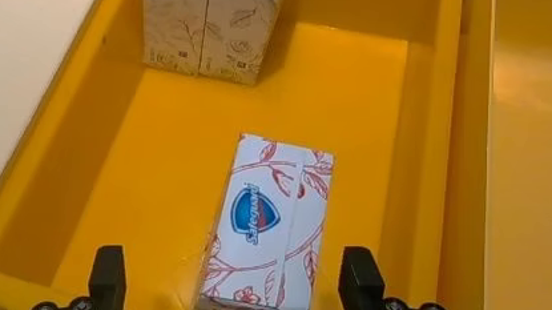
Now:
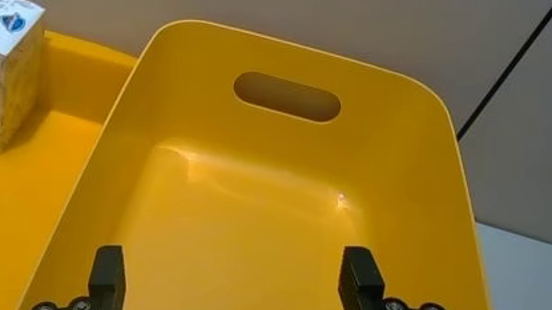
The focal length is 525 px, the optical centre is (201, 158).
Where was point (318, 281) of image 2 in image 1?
out of view
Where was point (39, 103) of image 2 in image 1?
[282, 15]
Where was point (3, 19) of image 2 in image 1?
out of view
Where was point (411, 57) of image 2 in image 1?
out of view
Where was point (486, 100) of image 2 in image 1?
out of view
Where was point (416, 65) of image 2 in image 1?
out of view
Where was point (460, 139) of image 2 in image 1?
out of view
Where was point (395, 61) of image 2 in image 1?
out of view
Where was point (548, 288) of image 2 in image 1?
out of view
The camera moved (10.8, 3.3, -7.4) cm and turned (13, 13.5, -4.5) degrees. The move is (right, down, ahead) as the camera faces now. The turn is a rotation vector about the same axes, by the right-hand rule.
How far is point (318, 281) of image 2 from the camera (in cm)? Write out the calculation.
Match in image 1: out of view, so can't triangulate
Estimated depth ≈ 38.0 cm
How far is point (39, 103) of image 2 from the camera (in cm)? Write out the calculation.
Match in image 1: (282, 15)
Lens distortion: small
With the camera's turn undone = (282, 15) rotated by (-13, -13.5, 4.5) degrees = (162, 140)
Disparity in x = 162 − 39 = 123 px
Pixels from centre = 162 − 201 = -39 px
Depth = (focal length × move right − pixels from centre × move ahead) / disparity = (525 × 10.8 − (-39) × (-7.4)) / 123 = (5670 − 288.6) / 123 = 5381.4 / 123 = 43.8 cm
